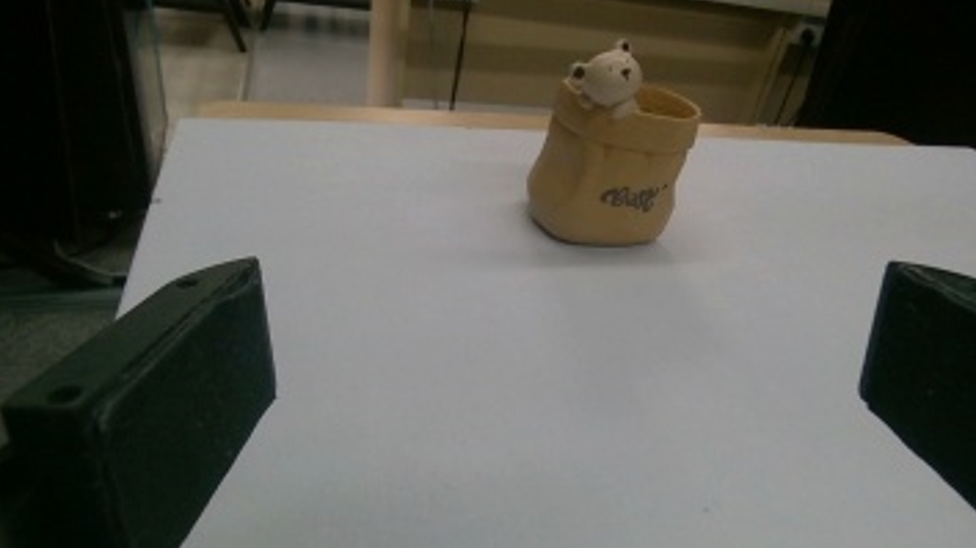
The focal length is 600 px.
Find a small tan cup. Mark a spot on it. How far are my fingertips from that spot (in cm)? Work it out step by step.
Where the fingertips would meet: pixel (557, 283), depth ≈ 11.2 cm
Small tan cup: pixel (610, 169), depth ≈ 31.0 cm
Forward = object depth - fingertip depth = 31.0 - 11.2 = 19.8 cm
Right of the fingertips ≈ 4.5 cm
Down from the fingertips ≈ -5.5 cm
Total distance = √(forward² + right² + down²) = √(19.8² + 4.5² + (-5.5)²) = 21.0 cm
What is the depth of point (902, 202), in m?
0.485
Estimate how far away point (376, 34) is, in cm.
197.8
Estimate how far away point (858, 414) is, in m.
0.252
